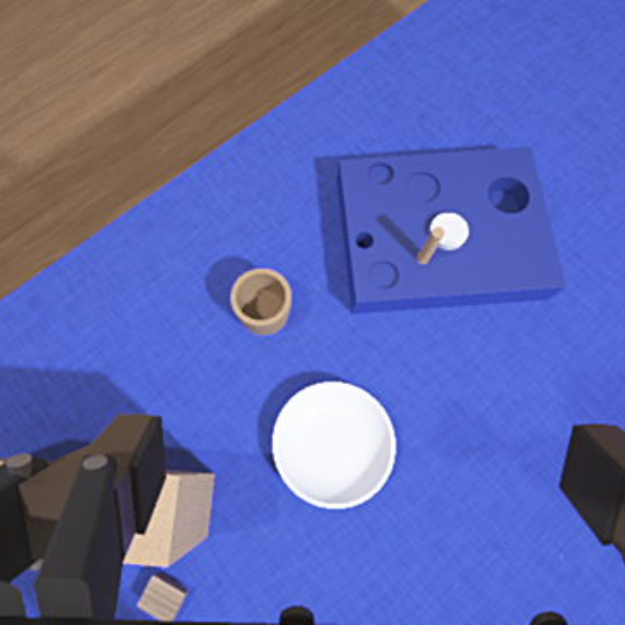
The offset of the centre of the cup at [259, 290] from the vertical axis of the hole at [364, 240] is 12.0 centimeters.
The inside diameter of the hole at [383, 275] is 3.0 centimeters.
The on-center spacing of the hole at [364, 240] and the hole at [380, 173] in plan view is 8.0 centimeters.
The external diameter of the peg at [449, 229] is 3.6 centimeters.
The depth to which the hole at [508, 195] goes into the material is 2.7 centimeters.
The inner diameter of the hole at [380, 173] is 2.7 centimeters.
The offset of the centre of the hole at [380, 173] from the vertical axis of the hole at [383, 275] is 11.4 centimeters.
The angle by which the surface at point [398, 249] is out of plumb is 90 degrees.
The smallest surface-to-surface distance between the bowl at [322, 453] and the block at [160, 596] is 12.5 centimeters.
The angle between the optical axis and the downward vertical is 17 degrees.
